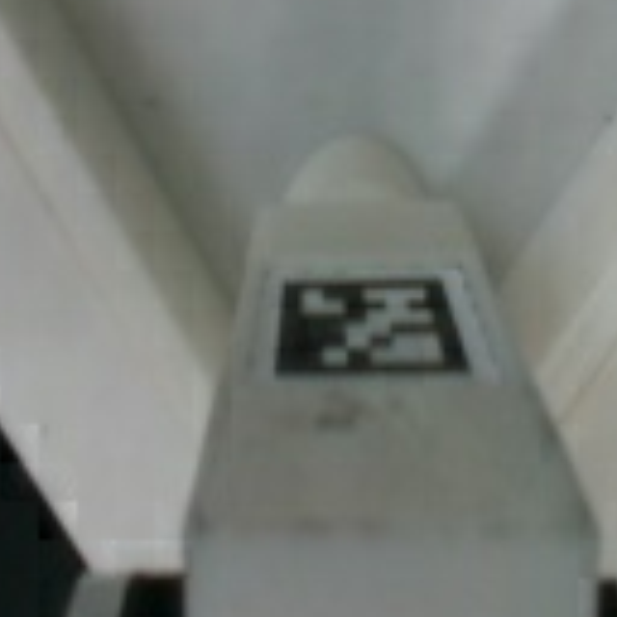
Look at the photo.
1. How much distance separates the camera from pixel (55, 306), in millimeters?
120 millimetres
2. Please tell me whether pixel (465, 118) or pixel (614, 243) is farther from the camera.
pixel (465, 118)
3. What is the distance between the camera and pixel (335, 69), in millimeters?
139 millimetres
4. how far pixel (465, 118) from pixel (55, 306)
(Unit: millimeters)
74 millimetres
